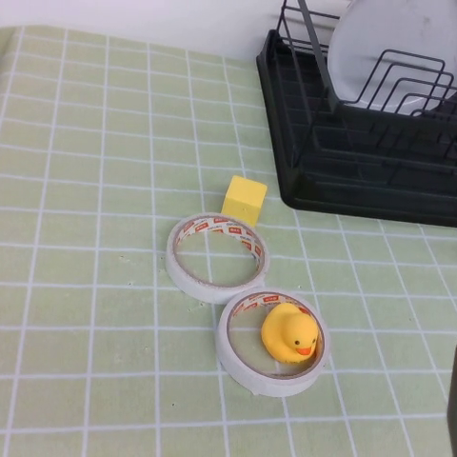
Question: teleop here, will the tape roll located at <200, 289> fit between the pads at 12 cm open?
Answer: yes

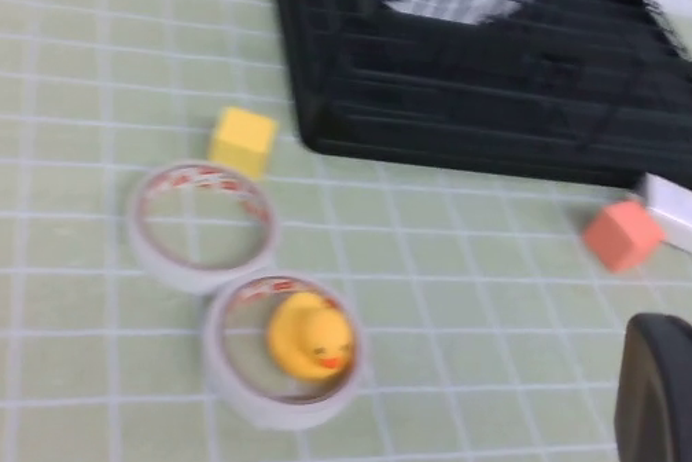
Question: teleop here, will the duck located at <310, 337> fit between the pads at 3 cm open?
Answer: no

